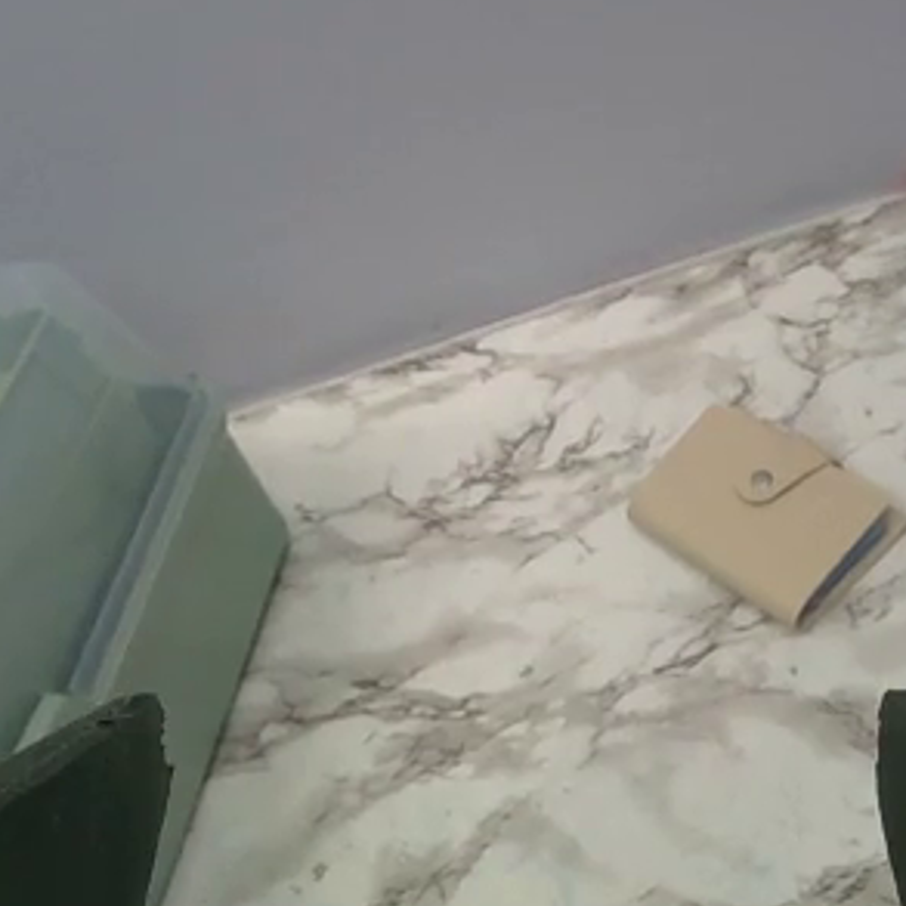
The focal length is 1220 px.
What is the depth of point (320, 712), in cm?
59.2
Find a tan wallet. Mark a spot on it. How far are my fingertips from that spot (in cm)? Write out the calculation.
Where the fingertips would meet: at (515, 724), depth ≈ 14.9 cm
Tan wallet: at (749, 502), depth ≈ 56.8 cm
Forward = object depth - fingertip depth = 56.8 - 14.9 = 41.9 cm
Right of the fingertips ≈ 9.3 cm
Down from the fingertips ≈ -4.9 cm
Distance = √(forward² + right² + down²) = √(41.9² + 9.3² + (-4.9)²) = 43.2 cm
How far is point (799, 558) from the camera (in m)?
0.54
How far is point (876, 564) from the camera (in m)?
0.55
